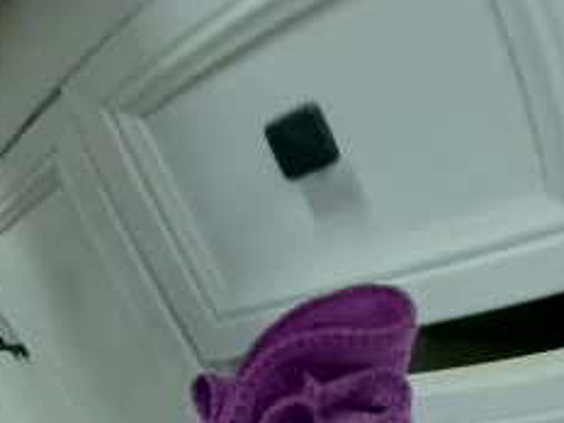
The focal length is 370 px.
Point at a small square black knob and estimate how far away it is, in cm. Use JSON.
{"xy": [300, 137], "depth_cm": 16.7}
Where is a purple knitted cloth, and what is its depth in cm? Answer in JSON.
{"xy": [319, 385], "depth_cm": 9.7}
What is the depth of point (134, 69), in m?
0.194
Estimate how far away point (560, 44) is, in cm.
12.0
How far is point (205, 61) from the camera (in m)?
0.181
